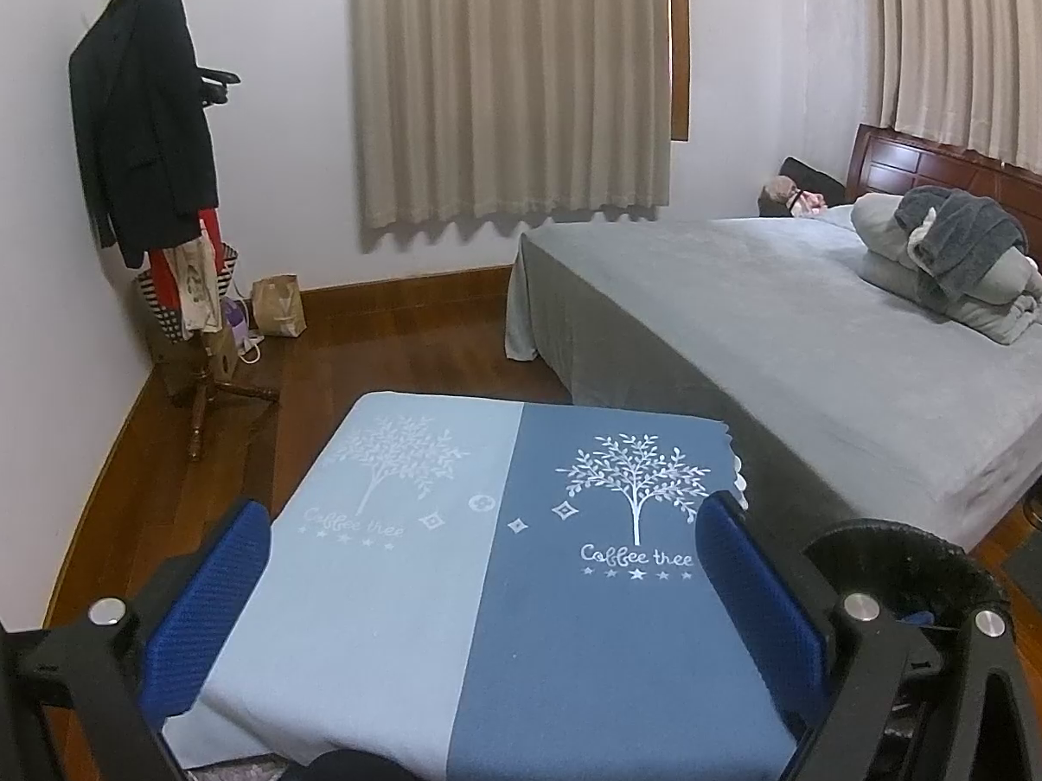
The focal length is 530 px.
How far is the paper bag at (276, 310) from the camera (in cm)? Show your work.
Real size ≈ 28.3 cm
Edge pixels: (271, 275), (281, 337)
Size in pixels = √((281 - 271)² + (337 - 275)²) = 63 px
Distance = focal length · real size / size in pixels = 530 · 28.3 / 63 = 238.1 cm
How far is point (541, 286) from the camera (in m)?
1.953
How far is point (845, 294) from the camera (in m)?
1.431
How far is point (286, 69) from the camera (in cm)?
193.3
